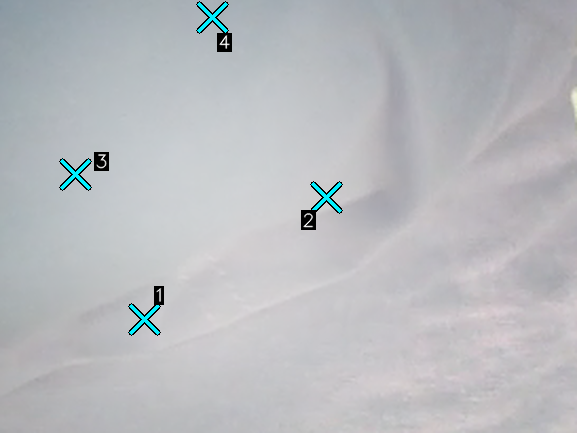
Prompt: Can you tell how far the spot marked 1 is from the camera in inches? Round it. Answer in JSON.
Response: {"value_in": 6}

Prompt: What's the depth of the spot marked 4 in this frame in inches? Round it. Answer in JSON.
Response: {"value_in": 6}

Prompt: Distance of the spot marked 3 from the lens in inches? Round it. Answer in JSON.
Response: {"value_in": 6}

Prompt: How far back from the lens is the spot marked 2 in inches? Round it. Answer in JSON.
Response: {"value_in": 6}

